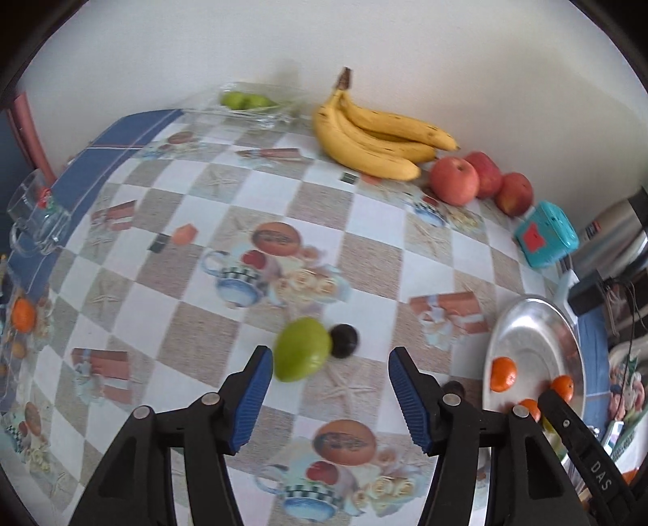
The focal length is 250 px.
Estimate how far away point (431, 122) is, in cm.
33.4
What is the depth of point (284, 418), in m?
0.17
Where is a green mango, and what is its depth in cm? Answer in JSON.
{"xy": [301, 354], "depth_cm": 16.9}
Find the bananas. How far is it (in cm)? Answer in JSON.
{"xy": [376, 137], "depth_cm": 32.8}
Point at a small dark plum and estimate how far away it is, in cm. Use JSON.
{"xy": [344, 340], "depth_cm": 18.8}
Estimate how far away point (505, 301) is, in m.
0.26
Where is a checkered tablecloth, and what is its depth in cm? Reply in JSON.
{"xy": [365, 258], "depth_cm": 24.8}
